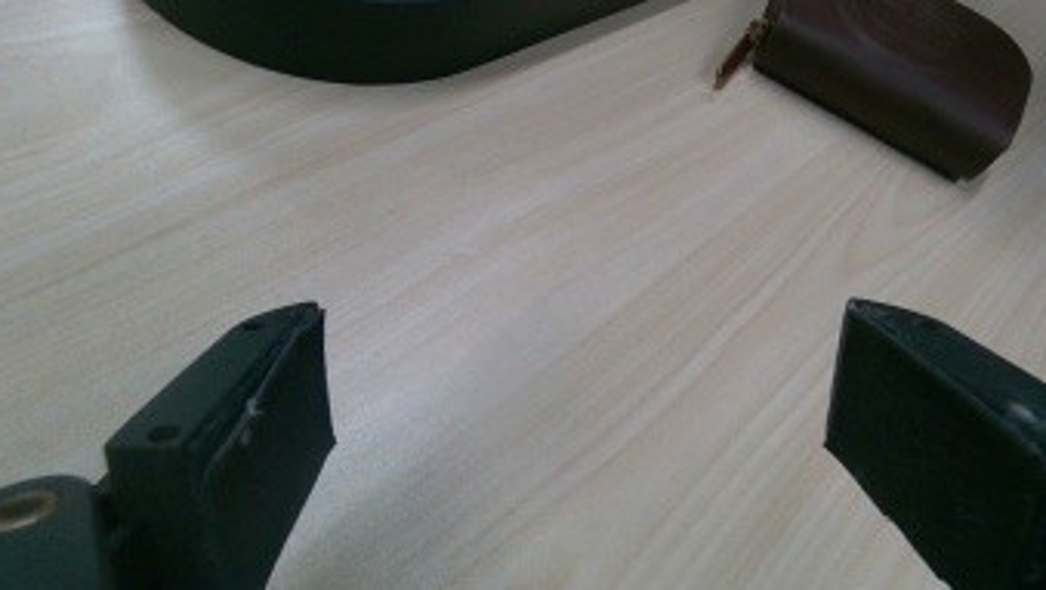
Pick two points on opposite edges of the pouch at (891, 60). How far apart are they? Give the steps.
Real size ≈ 10.3 cm
Edge pixels: (770, 1), (1020, 123)
Apparent size = √((1020 - 770)² + (123 - 1)²) = 278 px
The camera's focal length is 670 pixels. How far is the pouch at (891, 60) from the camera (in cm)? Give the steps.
Distance = focal length × real size / apparent size = 670 × 10.3 / 278 = 24.8 cm
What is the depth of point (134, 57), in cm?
18.9
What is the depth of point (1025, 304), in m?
0.236
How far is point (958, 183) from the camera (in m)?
0.265
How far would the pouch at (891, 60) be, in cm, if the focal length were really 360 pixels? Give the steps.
Distance = focal length × real size / apparent size = 360 × 10.3 / 278 = 13.3 cm
